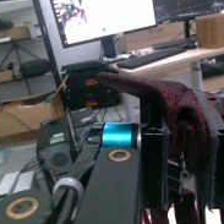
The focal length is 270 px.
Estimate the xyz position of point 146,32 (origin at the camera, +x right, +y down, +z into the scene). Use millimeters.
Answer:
(304, -704, 2300)

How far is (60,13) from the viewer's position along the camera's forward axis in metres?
1.416

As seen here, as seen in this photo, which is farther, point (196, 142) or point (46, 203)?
point (196, 142)

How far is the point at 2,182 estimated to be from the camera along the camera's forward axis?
60.40 inches

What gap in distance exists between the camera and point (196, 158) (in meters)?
0.088

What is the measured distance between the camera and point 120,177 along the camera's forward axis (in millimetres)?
64

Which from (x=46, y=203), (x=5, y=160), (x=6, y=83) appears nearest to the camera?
(x=46, y=203)

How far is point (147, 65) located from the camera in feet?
4.404

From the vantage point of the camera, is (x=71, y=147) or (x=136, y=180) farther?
(x=71, y=147)

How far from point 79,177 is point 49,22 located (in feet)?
9.387

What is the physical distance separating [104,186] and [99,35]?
60.19 inches

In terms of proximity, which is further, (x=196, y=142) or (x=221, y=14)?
(x=221, y=14)

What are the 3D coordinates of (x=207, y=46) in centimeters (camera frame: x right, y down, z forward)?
(55.5, -38.6, 147.0)

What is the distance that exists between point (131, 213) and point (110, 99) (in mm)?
2701

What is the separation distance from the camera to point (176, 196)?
0.314ft

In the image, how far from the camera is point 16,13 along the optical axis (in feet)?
8.934

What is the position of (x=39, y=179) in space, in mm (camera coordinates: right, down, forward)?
(-412, 391, 1643)

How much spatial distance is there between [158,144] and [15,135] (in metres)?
2.405

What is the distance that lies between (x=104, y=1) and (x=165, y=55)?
1.490 feet

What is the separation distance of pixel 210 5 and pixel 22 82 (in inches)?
78.99

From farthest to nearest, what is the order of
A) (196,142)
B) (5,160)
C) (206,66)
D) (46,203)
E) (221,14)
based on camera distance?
(206,66) → (5,160) → (221,14) → (196,142) → (46,203)

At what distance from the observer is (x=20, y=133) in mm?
2338

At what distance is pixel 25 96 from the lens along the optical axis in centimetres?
290.3
